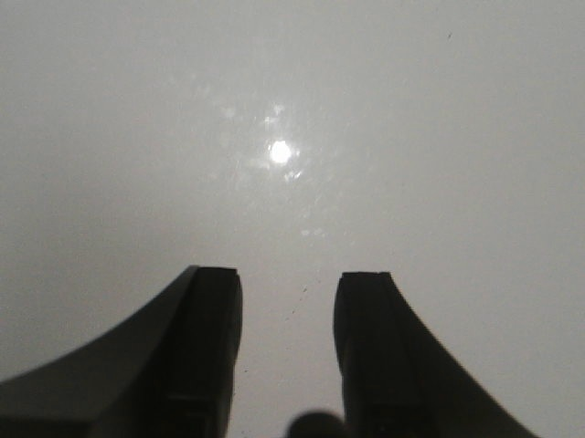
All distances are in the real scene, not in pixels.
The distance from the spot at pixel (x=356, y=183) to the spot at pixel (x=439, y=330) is 12.6 centimeters.
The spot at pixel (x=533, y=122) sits 37.0 centimeters from the camera.
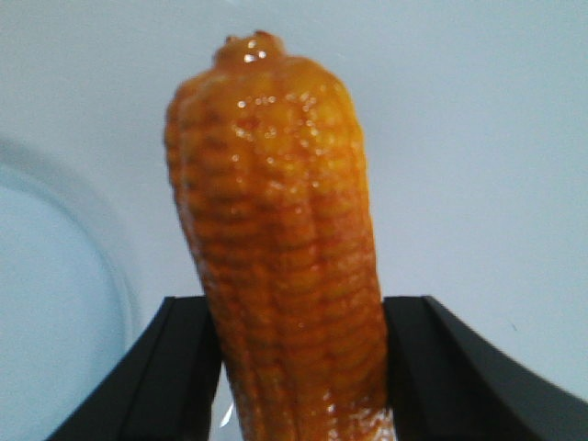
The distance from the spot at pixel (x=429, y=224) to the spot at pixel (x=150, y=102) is 17.3 centimeters.
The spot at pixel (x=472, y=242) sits 26.5 centimeters from the camera.
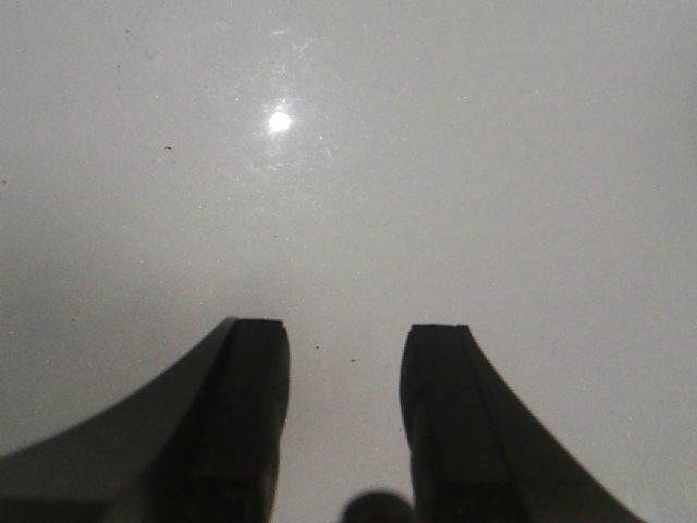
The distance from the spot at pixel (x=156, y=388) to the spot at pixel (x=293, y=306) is 14.6 centimeters.
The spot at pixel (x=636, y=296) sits 23.7 centimeters from the camera.
